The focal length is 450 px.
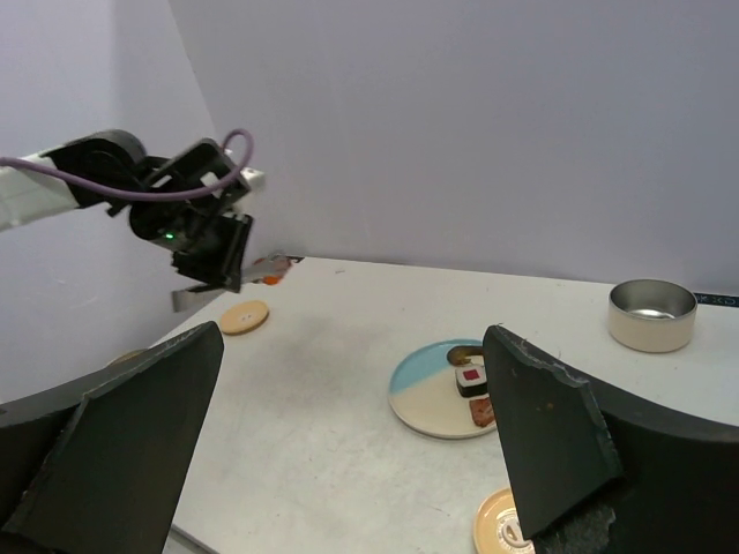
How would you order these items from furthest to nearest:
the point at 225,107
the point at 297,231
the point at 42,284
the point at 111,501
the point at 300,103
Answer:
1. the point at 297,231
2. the point at 225,107
3. the point at 300,103
4. the point at 42,284
5. the point at 111,501

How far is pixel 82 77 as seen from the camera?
885mm

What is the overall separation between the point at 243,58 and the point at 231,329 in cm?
60.5

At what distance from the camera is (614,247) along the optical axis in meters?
0.816

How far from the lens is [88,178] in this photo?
413 mm

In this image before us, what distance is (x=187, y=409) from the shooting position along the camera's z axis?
122 mm

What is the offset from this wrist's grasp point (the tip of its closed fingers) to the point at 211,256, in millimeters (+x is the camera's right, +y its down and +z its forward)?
(-182, -49, 390)

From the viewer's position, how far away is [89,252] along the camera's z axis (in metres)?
0.929

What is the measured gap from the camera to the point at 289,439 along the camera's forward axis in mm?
680

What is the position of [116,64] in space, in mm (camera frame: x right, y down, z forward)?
(-530, -459, 934)

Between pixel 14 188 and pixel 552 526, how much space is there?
0.497m

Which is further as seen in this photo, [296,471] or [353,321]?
[353,321]

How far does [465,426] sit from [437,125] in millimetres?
559

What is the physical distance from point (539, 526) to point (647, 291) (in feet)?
2.462

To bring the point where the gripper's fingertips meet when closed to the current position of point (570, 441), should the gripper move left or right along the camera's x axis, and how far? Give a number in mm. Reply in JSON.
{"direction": "right", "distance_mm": 45}

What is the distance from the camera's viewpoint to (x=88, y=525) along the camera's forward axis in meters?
0.081

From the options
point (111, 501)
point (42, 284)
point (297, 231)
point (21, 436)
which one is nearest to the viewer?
point (21, 436)

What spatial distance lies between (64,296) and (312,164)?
0.594 m

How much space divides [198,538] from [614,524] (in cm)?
62.6

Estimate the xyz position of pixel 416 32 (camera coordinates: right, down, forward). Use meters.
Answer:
(0.082, -0.445, 0.796)

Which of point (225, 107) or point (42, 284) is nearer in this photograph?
point (42, 284)

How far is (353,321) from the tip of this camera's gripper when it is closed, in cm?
77.2

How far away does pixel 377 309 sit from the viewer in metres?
0.939

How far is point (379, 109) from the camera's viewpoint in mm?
911

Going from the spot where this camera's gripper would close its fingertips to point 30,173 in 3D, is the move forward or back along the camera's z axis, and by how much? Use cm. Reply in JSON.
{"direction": "forward", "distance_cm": 25.4}

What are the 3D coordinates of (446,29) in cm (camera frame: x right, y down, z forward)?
(13.1, -43.6, 76.8)
